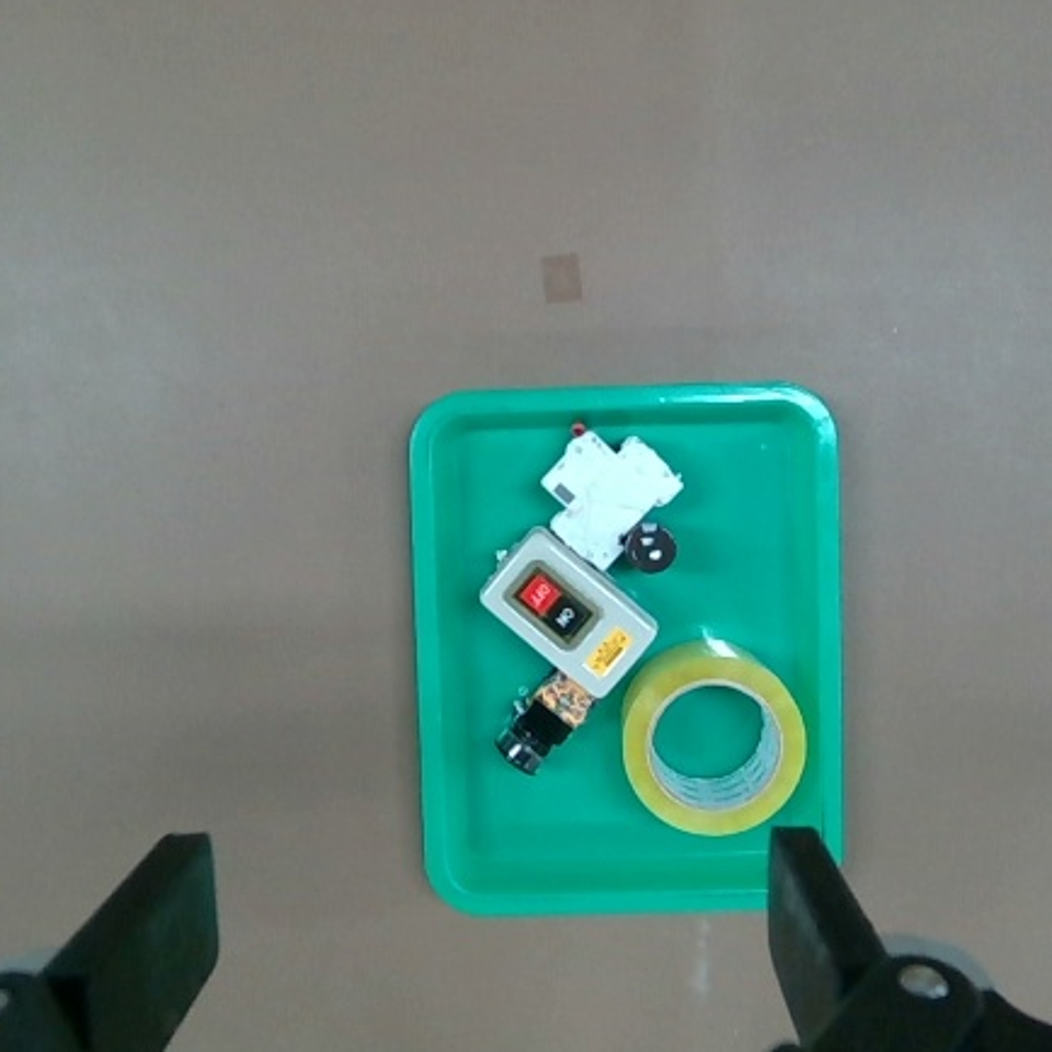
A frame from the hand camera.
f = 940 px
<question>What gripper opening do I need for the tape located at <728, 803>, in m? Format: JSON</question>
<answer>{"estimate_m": 0.110}</answer>
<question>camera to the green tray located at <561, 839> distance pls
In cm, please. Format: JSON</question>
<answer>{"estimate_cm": 61.8}</answer>
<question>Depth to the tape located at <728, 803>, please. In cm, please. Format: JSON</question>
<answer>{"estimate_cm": 57.7}</answer>
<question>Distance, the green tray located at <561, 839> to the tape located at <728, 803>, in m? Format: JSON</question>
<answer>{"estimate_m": 0.117}</answer>
